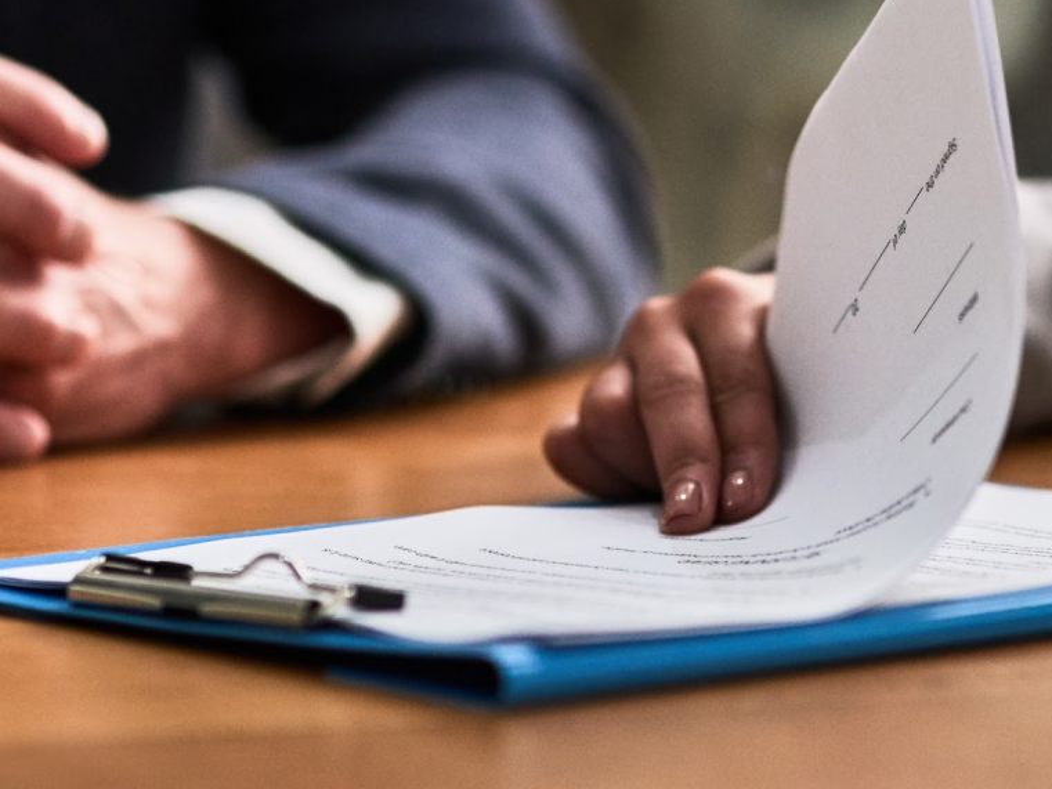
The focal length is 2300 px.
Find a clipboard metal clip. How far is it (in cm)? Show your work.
Location: (221, 596)
Endpoints: (71, 581), (402, 604)
Apparent span = sqrt((402 - 71)^2 + (604 - 581)^2) = 332 px
Actual span ≈ 6.6 cm
Depth = focal length * actual span / apparent span = 2300 * 6.6 / 332 = 45.7 cm
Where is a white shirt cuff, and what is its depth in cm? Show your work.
Location: (310, 278)
Endpoints: (205, 188), (364, 366)
Apparent span = sqrt((364 - 205)^2 + (366 - 188)^2) = 239 px
Actual span ≈ 7.5 cm
Depth = focal length * actual span / apparent span = 2300 * 7.5 / 239 = 72.2 cm
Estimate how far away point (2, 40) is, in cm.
90.9
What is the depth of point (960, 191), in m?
0.458
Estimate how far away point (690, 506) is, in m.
0.521
